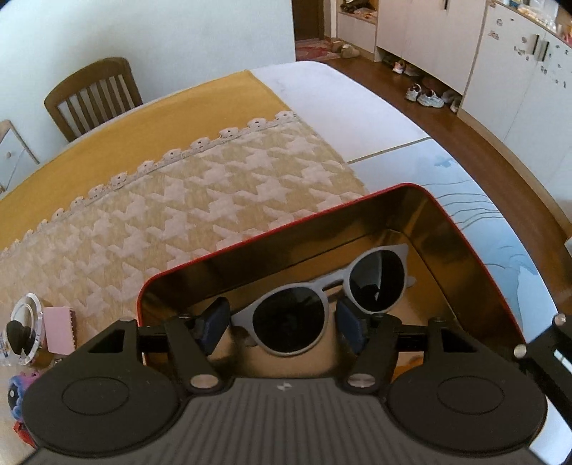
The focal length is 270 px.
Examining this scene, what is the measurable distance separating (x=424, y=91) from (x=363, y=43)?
2.944 feet

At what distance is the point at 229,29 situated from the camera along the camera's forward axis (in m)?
0.803

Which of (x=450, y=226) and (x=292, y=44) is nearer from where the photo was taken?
(x=450, y=226)

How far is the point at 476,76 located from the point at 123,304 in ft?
6.565

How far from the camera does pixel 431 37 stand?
1.274 metres

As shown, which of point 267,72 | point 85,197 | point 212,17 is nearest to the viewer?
point 85,197

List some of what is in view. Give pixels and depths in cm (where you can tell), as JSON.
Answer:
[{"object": "pink block", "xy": [59, 329]}, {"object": "wooden chair", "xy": [93, 96], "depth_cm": 72.0}]

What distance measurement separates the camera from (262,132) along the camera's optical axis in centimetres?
28.1

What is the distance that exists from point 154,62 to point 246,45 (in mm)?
380

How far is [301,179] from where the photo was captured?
240 mm

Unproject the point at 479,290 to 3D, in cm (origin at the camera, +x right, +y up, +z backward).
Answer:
(11.5, -3.0, -12.3)

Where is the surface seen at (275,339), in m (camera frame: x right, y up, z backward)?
(-0.004, -0.058, -0.147)

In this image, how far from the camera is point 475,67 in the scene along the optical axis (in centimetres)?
110.4

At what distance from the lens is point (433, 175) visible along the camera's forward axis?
0.782 ft

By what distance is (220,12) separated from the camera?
2.386 feet

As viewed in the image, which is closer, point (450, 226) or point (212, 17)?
point (450, 226)

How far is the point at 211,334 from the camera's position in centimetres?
10.8

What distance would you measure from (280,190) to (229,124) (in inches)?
5.03
